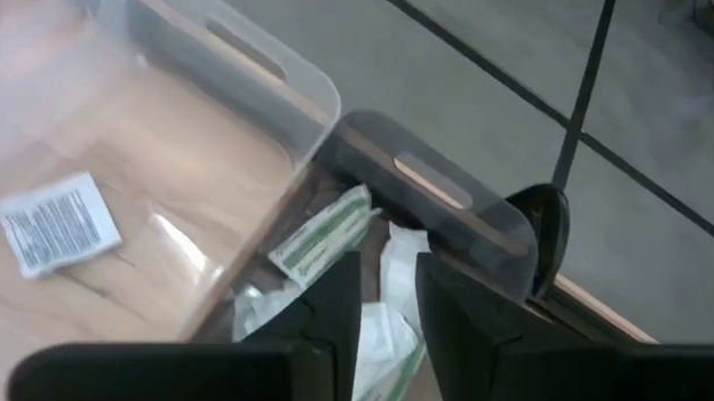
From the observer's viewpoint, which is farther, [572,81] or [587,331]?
[572,81]

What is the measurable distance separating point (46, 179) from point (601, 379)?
272 mm

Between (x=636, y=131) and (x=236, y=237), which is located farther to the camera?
(x=636, y=131)

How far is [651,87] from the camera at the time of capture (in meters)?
2.090

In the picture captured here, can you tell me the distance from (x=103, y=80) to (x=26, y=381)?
0.266 m

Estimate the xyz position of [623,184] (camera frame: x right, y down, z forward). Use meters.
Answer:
(1.224, -0.073, 1.707)

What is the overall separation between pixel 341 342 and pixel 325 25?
159.9 centimetres

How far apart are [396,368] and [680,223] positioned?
2.130 m

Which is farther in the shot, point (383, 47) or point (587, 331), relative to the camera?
point (383, 47)

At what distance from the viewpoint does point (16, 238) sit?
0.638 ft

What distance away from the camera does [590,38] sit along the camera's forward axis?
2.060 m

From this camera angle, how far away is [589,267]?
1.455 m

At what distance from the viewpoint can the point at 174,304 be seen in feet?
0.692

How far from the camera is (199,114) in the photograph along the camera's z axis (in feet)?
0.842

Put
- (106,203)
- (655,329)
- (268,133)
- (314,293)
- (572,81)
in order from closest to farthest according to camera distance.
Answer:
(314,293) → (106,203) → (268,133) → (655,329) → (572,81)

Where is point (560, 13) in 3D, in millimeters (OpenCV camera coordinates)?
(1119, -1034, 2046)

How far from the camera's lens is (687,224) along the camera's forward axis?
1.755 m

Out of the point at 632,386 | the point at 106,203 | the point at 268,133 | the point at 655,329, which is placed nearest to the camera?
the point at 632,386

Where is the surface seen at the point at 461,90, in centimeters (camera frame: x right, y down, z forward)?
(44.3, -46.5, 157.8)

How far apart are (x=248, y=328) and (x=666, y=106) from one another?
8.712 ft

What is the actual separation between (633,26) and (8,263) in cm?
301.3

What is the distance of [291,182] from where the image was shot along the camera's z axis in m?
0.255

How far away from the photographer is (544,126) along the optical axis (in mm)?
1661
